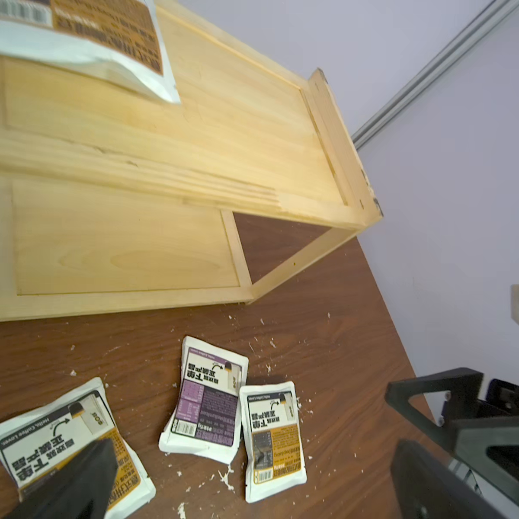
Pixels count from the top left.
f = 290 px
how much do we shift the wrist sideways to center the fingers on the top tier
Measure in cm.
Best guess: 0.3 cm right.
Teleop check — nudging the hand 40 cm forward, would it still be short of the top tier?
no
